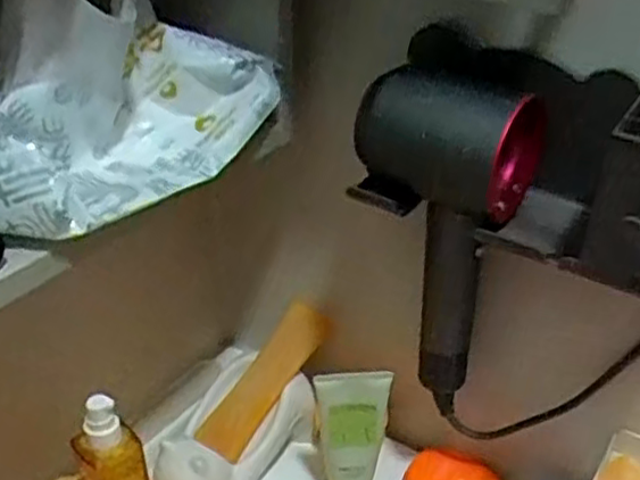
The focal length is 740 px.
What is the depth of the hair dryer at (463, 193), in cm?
51.3
